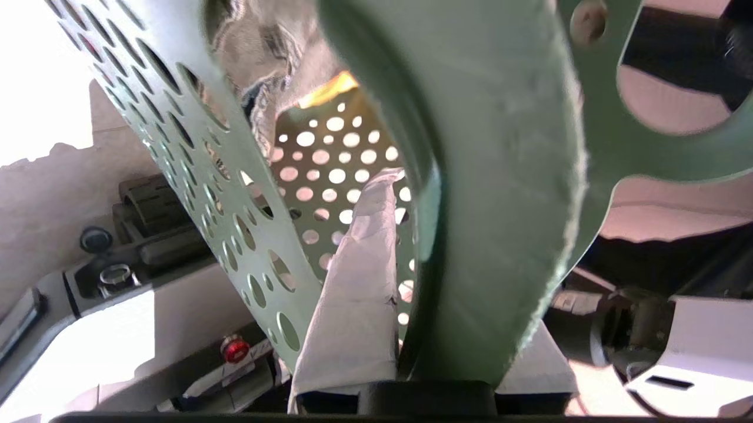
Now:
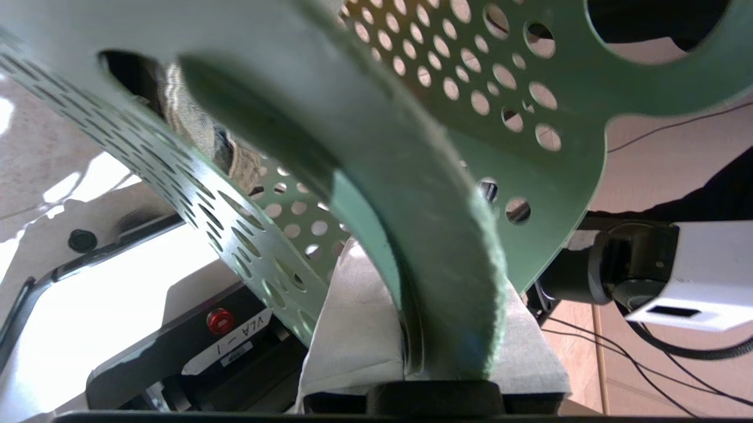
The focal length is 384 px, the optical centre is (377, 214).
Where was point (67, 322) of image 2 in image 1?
[81, 358]
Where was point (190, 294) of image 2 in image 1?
[212, 322]
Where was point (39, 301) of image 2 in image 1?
[56, 339]
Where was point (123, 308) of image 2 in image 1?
[143, 340]
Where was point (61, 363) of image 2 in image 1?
[64, 398]
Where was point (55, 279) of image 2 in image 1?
[77, 315]
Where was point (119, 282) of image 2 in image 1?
[146, 315]
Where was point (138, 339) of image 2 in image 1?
[150, 369]
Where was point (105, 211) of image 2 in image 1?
[90, 164]
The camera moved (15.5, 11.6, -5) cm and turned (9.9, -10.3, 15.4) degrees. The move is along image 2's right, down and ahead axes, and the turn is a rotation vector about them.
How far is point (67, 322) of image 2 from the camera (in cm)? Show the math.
Match in image 1: (81, 358)
Lens distortion: small
With the camera's turn undone = (81, 358) rotated by (-9.9, 10.3, -15.4) degrees = (211, 485)
Parallax in y = 485 - 322 = 163 px
Pixels from centre = 485 - 214 = 271 px
Depth = (focal length * move down - pixels from centre * move ahead) / parallax = (384 * 11.6 - 271 * (-5)) / 163 = (4454.4 - (-1355)) / 163 = 5809.4 / 163 = 35.6 cm
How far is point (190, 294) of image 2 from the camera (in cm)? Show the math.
Match in image 1: (212, 322)
Lens distortion: small
With the camera's turn undone = (212, 322) rotated by (-9.9, 10.3, -15.4) degrees = (323, 422)
Parallax in x = 323 - 190 = 133 px
Pixels from centre = 323 - 377 = -54 px
Depth = (focal length * move right - pixels from centre * move ahead) / parallax = (384 * 15.5 - (-54) * (-5)) / 133 = (5952 - 270) / 133 = 5682 / 133 = 42.7 cm
